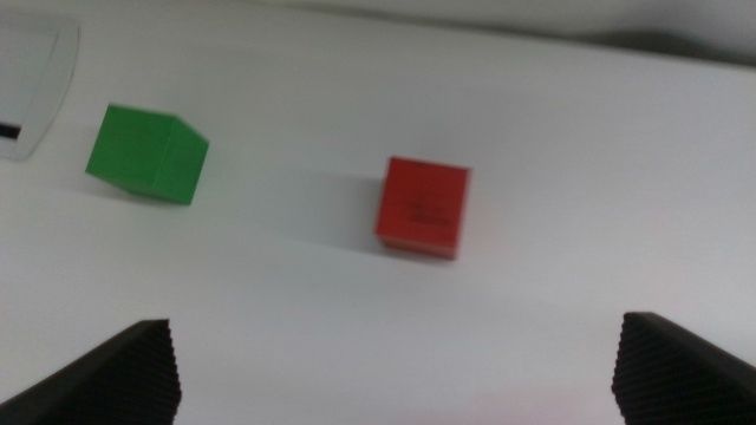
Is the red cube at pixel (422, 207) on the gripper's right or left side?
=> right
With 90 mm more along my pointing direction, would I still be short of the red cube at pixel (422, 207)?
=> yes
